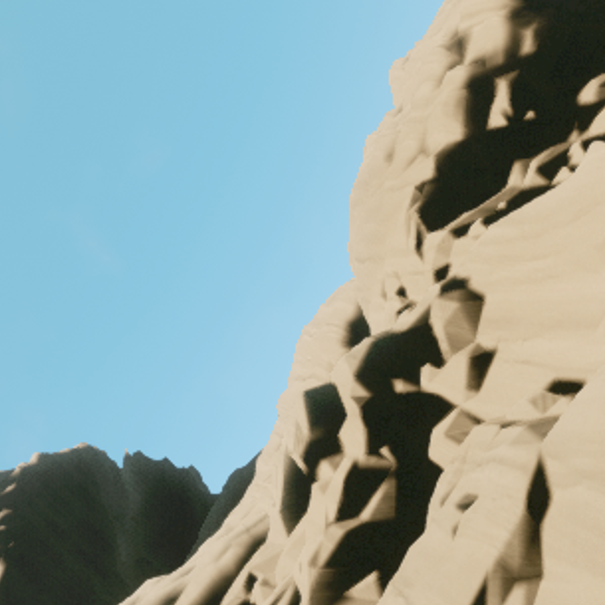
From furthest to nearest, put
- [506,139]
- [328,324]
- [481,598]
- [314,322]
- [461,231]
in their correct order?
[314,322], [328,324], [506,139], [461,231], [481,598]

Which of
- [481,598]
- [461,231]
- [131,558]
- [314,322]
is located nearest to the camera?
[481,598]

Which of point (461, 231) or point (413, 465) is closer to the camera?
point (413, 465)

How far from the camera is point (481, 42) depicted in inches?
979

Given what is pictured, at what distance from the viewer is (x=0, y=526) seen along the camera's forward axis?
145 feet

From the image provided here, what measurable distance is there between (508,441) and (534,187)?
974cm

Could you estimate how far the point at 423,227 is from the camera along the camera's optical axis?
21353 millimetres

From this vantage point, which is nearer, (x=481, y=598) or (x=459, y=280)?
(x=481, y=598)

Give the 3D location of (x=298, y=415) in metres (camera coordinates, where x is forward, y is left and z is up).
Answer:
(18.96, 0.23, -3.41)

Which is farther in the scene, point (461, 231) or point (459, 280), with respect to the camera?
point (461, 231)

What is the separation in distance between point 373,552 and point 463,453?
11.2 ft

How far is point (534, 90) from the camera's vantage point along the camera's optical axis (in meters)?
22.9

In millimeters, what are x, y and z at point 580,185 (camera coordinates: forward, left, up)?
(15494, -5690, 2380)

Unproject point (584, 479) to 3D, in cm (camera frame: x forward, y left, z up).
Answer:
(1000, -393, -262)

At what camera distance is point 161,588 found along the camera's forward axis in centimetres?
2238

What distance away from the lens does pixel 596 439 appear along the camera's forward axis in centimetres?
1039

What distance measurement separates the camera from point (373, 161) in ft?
86.7

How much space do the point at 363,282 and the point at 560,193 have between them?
8.77 metres

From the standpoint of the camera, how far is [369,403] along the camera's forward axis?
17888 mm

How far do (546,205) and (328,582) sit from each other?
34.0ft

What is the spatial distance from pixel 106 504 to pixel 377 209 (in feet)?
145

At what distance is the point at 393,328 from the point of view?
18598mm

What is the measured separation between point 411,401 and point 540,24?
14004mm
